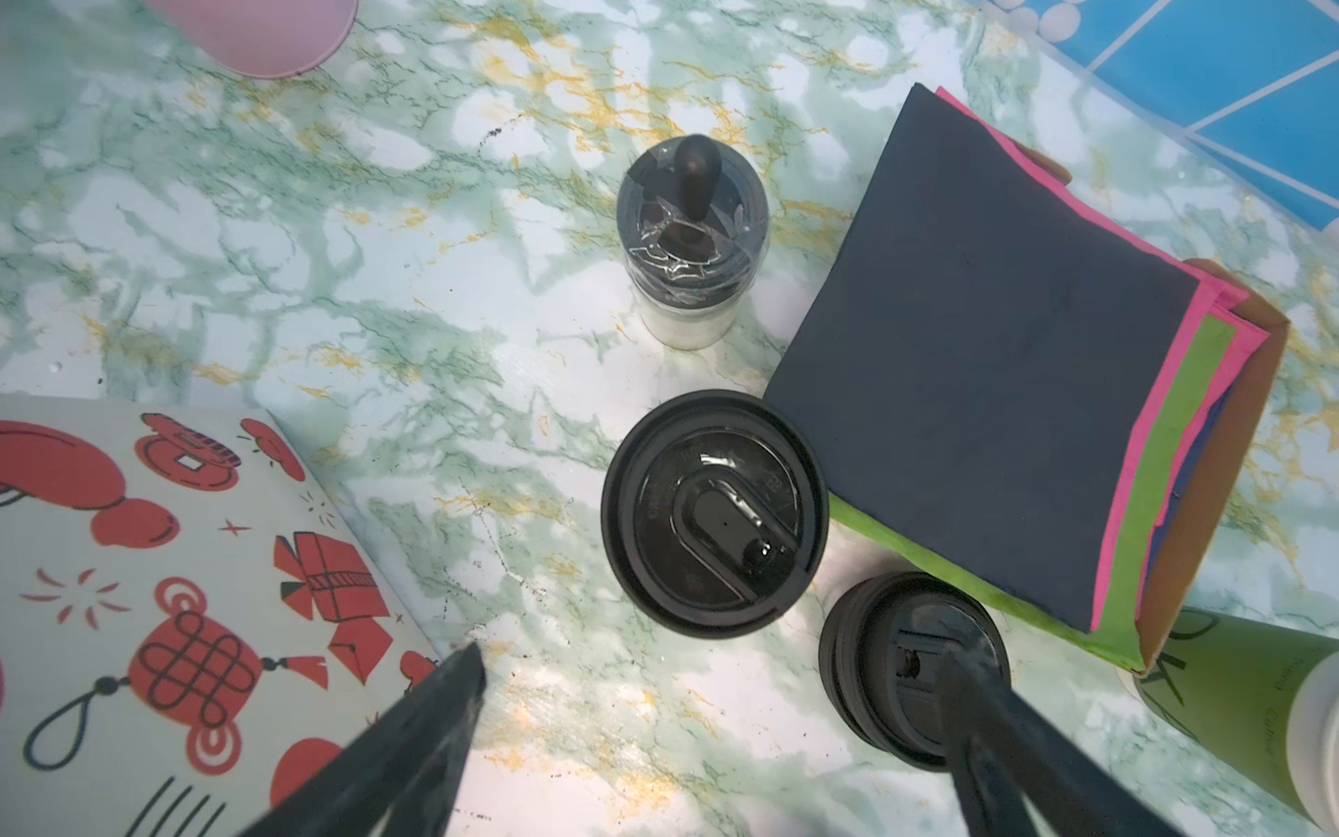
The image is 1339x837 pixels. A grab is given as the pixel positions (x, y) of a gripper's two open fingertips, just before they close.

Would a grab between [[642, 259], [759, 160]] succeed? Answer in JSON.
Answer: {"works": true}

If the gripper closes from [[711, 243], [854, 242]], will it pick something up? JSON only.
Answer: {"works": false, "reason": "finger_hits_object"}

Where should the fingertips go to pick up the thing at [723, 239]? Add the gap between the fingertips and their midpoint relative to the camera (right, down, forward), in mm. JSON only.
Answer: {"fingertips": [[592, 275], [812, 192]], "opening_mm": 90, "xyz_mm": [-1, -62, 179]}

